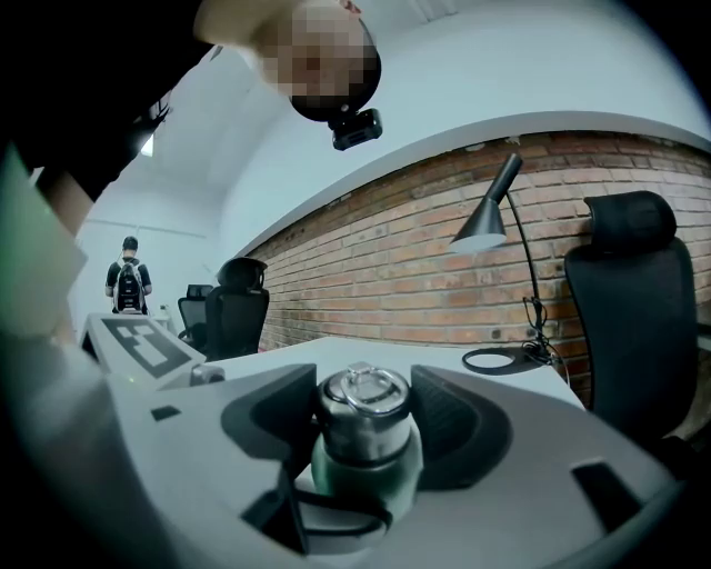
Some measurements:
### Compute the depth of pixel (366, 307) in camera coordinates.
around 68.5 centimetres

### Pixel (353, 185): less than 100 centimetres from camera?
yes

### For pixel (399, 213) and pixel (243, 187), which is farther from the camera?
pixel (243, 187)

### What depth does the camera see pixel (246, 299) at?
around 74.9 centimetres

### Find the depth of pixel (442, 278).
around 52.0 centimetres

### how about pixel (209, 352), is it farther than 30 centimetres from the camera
yes

